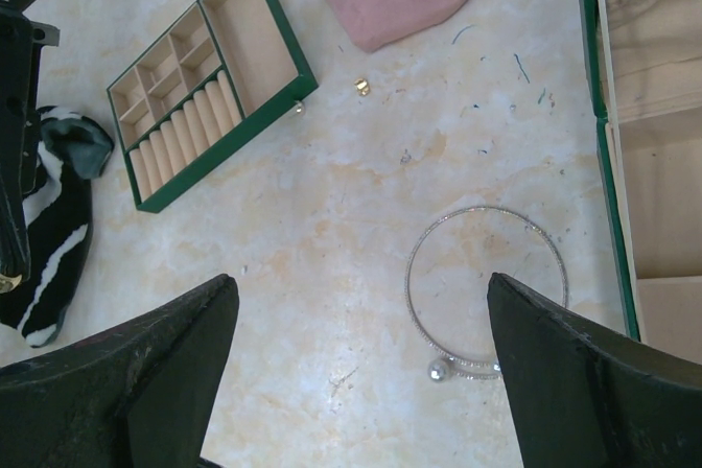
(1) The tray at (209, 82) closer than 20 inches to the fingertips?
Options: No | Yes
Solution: Yes
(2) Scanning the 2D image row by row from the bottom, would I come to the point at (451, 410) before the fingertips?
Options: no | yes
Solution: yes
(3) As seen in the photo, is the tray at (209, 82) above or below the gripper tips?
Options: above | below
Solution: above
